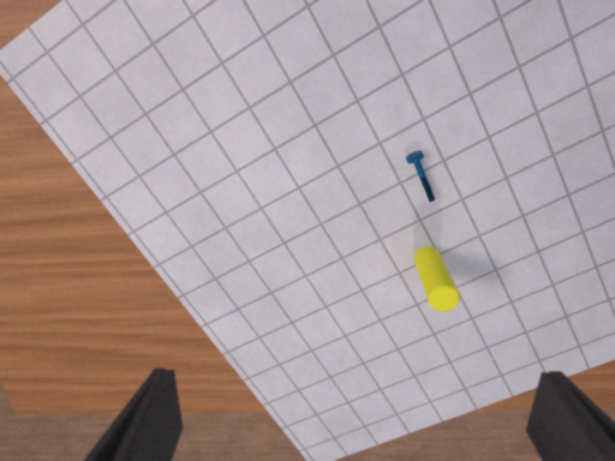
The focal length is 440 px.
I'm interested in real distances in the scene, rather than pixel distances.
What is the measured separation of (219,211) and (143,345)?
154 millimetres

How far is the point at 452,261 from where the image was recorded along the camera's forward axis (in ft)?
1.125

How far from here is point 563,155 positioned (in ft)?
1.002

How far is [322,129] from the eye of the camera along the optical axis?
12.14 inches

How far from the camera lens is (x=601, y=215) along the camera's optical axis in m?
0.321

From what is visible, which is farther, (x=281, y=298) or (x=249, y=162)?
(x=281, y=298)

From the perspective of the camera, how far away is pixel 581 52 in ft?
0.916

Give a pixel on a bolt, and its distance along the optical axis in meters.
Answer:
(421, 172), 0.308 meters

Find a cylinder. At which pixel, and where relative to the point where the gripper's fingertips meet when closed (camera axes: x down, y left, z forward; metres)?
(436, 280), offset (-0.005, -0.075, 0.192)

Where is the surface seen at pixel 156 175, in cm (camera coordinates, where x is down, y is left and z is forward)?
(-4.1, 11.4, 33.0)

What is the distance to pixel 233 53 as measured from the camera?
292 mm

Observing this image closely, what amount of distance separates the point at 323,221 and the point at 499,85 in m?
0.153

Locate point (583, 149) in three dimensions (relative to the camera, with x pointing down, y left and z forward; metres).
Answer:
(-0.056, -0.191, 0.303)

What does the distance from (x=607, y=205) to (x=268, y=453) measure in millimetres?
1419

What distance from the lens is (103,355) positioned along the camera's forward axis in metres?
0.403

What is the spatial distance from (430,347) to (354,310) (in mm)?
75

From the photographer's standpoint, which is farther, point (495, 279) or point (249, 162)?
point (495, 279)

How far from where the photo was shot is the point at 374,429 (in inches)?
16.44

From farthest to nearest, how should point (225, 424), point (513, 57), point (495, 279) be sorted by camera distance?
point (225, 424), point (495, 279), point (513, 57)
